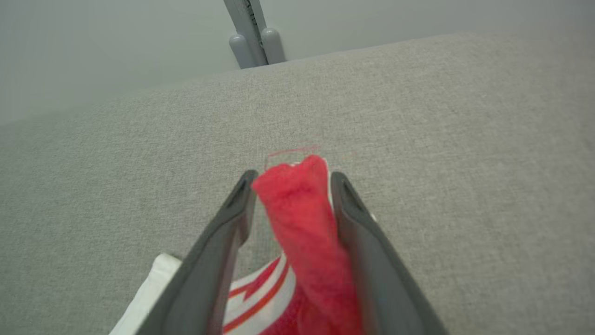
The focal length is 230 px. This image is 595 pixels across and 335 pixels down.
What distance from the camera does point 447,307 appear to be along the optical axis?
11.4 cm

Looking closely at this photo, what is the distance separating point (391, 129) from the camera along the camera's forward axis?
0.17 meters

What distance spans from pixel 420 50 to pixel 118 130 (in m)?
0.31

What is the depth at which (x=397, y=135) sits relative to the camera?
16.8cm

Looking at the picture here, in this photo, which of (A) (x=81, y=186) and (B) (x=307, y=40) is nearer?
(A) (x=81, y=186)

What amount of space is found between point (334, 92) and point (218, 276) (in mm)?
176

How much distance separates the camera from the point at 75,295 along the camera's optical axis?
145 millimetres

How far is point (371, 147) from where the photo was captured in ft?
0.54

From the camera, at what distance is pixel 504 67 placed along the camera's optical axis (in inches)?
7.36

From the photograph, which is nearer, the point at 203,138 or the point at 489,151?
the point at 489,151

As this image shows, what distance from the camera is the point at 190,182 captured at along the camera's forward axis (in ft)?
0.57

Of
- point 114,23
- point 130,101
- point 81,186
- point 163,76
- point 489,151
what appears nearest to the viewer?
point 489,151

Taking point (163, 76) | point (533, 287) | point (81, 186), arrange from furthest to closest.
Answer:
point (163, 76) > point (81, 186) > point (533, 287)

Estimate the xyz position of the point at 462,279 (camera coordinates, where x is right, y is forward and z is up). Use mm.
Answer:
(89, 119, -62)

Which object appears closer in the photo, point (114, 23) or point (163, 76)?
point (114, 23)

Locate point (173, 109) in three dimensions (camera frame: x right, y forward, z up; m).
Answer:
(-0.125, 0.230, 0.055)

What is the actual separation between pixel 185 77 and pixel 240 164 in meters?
0.51

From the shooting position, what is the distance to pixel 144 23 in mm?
445

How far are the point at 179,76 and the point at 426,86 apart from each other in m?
0.57

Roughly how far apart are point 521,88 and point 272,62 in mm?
461

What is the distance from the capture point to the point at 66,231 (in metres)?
0.17

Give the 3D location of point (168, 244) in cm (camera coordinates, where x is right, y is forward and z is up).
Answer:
(-8.7, 15.2, -5.4)

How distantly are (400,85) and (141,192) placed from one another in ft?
0.75
